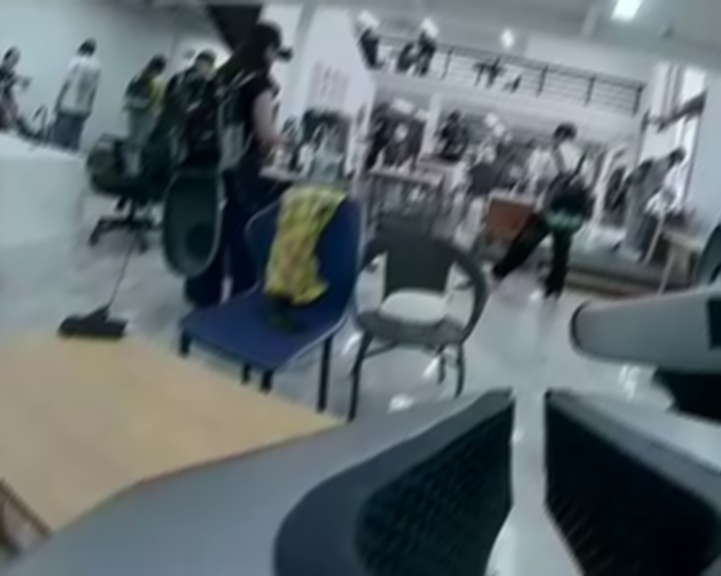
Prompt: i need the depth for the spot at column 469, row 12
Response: 3.49 m

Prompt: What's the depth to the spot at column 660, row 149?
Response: 3.17 m

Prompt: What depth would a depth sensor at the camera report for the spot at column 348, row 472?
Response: 0.08 m

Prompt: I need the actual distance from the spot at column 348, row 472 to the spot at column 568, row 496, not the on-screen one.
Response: 0.06 m

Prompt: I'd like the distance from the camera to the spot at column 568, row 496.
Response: 0.10 m

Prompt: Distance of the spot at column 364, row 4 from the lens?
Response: 3.88 m

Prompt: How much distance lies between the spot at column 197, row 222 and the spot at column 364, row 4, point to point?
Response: 3.45 m

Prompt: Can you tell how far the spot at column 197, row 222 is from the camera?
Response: 1.88 m

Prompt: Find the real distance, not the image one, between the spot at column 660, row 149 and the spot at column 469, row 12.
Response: 2.55 m

